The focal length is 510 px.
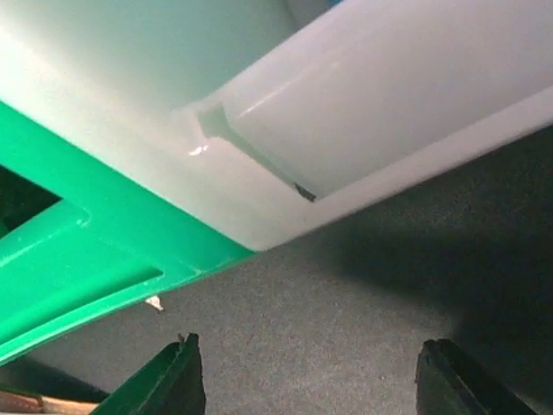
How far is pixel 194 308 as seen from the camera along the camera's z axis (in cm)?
13.7

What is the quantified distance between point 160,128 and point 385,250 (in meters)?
0.059

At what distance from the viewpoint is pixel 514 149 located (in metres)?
0.088

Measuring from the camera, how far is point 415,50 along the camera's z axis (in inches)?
2.14

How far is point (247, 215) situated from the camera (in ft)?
0.244

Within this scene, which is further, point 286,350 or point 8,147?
point 286,350

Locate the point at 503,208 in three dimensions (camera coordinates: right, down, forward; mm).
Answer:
(41, 0, 91)

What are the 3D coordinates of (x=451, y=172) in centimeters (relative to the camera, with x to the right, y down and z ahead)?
(3.3, -0.7, 9.5)

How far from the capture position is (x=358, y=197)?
0.070m

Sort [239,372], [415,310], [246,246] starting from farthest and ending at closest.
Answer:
[239,372], [415,310], [246,246]

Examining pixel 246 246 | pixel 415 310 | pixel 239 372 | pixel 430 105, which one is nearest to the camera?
pixel 430 105

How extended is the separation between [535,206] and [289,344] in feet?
0.208

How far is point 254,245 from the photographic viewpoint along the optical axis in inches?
3.13

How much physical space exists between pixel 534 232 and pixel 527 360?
24 mm

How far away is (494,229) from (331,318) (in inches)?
1.61

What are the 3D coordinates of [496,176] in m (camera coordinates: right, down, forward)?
(0.040, -0.006, 0.090)

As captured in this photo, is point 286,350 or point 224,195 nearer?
point 224,195

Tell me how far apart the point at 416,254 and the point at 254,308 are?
4.4 centimetres

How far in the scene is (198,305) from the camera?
0.446 feet

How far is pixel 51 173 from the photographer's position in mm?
67

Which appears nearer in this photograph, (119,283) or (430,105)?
(430,105)

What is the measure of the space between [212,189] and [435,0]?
37 millimetres

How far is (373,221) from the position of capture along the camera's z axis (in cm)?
10.5
